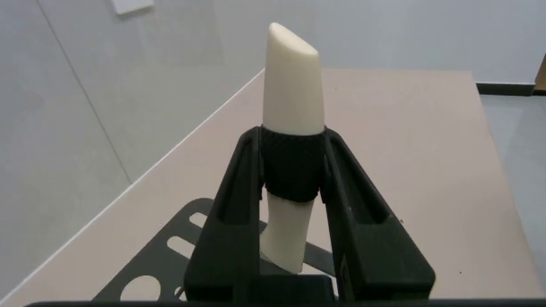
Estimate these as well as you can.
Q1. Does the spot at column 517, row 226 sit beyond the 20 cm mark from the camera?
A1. yes

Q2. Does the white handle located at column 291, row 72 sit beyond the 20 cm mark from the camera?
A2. no

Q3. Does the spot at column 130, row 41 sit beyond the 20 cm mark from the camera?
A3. yes

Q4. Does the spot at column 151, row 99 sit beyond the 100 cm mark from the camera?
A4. no

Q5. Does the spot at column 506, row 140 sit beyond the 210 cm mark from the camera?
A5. no

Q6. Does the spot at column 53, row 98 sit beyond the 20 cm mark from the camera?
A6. yes

